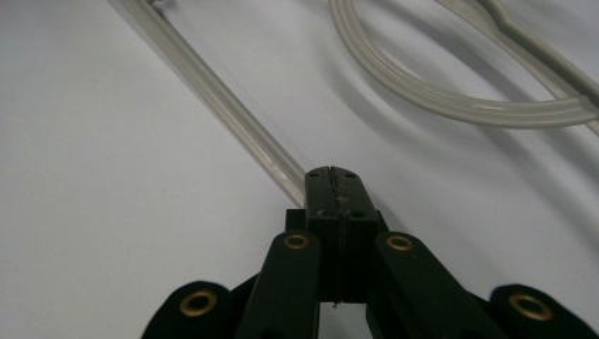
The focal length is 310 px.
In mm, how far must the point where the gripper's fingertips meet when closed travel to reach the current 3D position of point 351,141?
31

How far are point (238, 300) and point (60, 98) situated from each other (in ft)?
0.490

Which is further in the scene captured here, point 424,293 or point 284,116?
point 284,116

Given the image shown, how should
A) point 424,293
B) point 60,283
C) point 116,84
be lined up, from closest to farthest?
point 424,293, point 60,283, point 116,84

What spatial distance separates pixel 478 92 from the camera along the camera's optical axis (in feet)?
0.462

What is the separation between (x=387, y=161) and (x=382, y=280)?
0.073 meters

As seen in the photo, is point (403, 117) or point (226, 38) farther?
point (226, 38)

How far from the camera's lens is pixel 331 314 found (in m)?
0.092

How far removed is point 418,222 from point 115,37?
6.93 inches

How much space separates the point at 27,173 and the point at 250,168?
0.321 feet

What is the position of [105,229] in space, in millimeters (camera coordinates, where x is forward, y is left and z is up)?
(121, 77, -24)

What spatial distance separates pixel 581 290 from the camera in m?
0.107

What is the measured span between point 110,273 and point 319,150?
9.4 centimetres

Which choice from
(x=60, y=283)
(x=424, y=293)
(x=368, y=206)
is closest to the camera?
(x=424, y=293)

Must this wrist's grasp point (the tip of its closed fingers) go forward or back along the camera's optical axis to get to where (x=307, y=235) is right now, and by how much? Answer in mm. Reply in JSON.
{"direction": "back", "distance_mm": 42}

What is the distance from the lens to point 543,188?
12.2 cm

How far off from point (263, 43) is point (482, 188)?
12.2cm

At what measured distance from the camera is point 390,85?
0.444 ft

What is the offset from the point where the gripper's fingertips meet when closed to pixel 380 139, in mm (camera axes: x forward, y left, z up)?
(21, -27, 20)

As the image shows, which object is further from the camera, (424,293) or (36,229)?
(36,229)

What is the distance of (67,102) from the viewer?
0.481 feet

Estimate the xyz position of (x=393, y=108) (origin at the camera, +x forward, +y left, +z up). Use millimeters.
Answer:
(139, -43, 28)

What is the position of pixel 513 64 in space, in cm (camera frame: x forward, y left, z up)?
(14.4, -10.1, 5.0)

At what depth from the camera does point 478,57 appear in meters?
0.148

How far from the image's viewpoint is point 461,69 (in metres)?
0.146

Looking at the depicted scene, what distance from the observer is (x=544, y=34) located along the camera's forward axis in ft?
0.503

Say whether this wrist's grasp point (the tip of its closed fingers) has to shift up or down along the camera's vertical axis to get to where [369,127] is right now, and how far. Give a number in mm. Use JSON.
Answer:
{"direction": "up", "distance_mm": 25}
